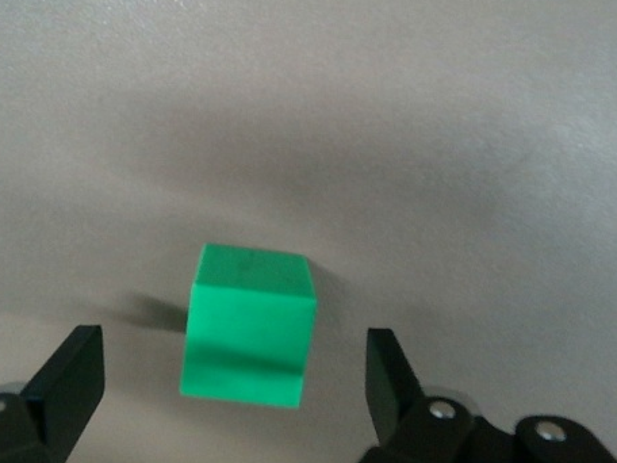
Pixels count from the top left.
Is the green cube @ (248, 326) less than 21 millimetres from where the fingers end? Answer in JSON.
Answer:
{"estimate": false}
